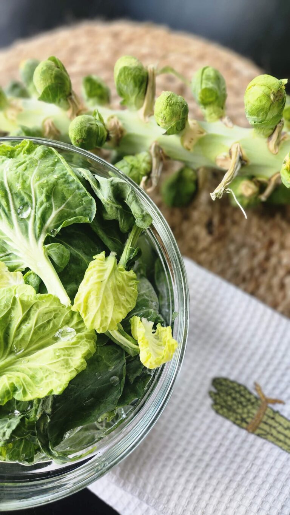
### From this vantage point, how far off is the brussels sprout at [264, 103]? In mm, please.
~422 millimeters

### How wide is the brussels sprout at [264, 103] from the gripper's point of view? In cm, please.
~2.4 centimeters

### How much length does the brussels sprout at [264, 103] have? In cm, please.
~3.5 centimeters

